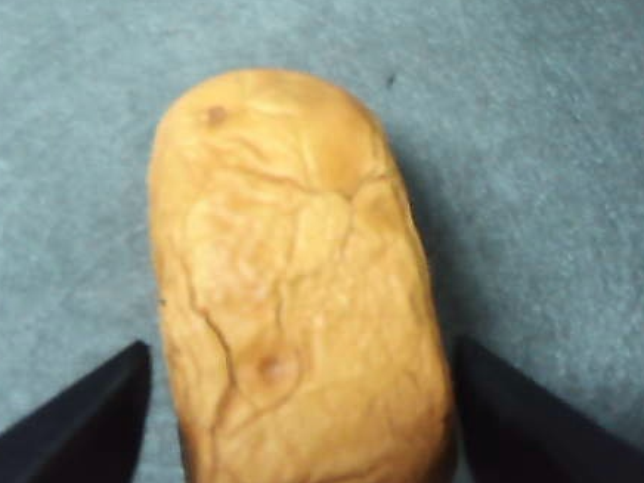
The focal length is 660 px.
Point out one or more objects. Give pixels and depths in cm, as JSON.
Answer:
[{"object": "orange-brown potato", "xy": [296, 293], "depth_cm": 10.1}]

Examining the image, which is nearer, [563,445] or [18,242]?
[563,445]

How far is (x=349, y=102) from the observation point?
11.8 cm

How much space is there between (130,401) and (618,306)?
0.102m

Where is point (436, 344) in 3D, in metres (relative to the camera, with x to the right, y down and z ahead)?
(0.017, 0.016, 0.104)

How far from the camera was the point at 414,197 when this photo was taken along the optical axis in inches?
6.04

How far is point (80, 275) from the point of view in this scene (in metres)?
0.152

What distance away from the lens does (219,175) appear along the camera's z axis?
0.106 meters

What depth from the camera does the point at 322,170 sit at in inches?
4.19

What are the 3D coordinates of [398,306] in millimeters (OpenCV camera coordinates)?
(11, 10, 102)

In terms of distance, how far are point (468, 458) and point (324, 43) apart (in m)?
0.101

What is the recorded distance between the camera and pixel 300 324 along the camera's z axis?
101 mm

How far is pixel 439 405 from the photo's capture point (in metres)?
0.101

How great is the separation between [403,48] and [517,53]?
2.7cm

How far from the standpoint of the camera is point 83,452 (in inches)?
3.65

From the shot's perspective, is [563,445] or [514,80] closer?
[563,445]

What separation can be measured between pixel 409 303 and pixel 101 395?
0.048 meters

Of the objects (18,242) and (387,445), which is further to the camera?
(18,242)
